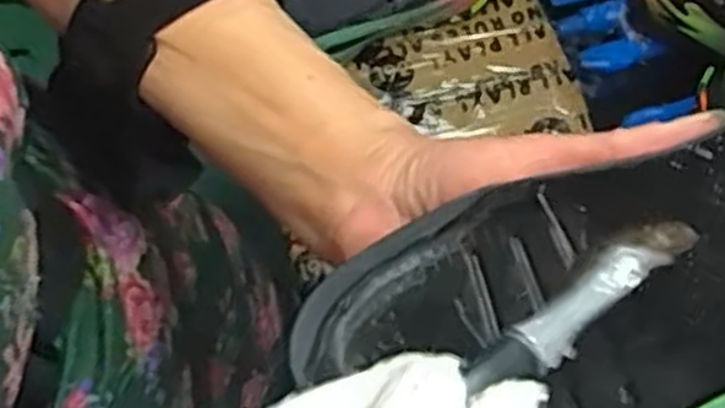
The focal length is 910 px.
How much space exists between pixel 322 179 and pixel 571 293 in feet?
0.383

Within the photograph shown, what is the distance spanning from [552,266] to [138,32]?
18.2 cm

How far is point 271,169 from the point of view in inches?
13.34

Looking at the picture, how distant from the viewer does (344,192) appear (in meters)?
0.320

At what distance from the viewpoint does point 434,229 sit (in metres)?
0.287

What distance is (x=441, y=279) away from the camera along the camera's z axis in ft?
0.954

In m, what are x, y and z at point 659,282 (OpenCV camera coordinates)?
(0.085, 0.023, 0.252)

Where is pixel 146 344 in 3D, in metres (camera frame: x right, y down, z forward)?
(-0.092, 0.063, 0.435)

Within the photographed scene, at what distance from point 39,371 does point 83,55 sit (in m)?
0.124

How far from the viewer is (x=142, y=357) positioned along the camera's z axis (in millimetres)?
429

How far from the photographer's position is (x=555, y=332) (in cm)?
23.7

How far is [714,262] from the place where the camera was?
24.3cm

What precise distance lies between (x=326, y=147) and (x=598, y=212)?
10.5 centimetres

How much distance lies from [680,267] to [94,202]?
0.278 metres

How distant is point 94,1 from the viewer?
1.206 ft

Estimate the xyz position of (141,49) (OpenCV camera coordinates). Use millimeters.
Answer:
(-79, -57, 361)

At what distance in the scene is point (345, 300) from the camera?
293 mm
